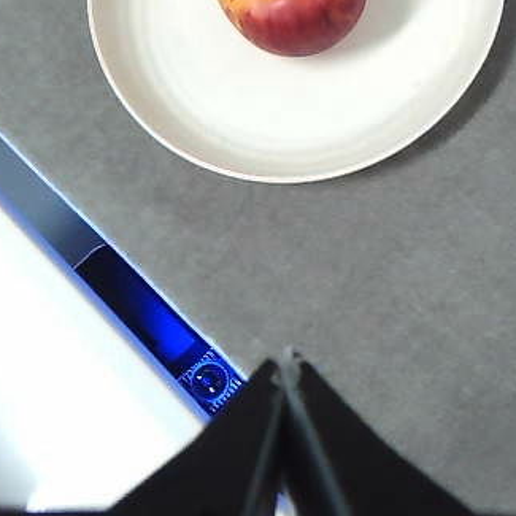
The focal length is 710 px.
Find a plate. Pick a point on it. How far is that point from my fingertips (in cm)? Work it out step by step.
Where the fingertips would meet: pixel (293, 373), depth ≈ 13.4 cm
Plate: pixel (246, 111), depth ≈ 35.7 cm
Forward = object depth - fingertip depth = 35.7 - 13.4 = 22.3 cm
Right of the fingertips ≈ -2.3 cm
Down from the fingertips ≈ -8.8 cm
Distance = sqrt(forward^2 + right^2 + down^2) = sqrt(22.3^2 + (-2.3)^2 + (-8.8)^2) = 24.1 cm
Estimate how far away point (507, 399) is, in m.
0.328
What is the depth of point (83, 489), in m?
0.339
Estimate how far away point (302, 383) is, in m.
0.118
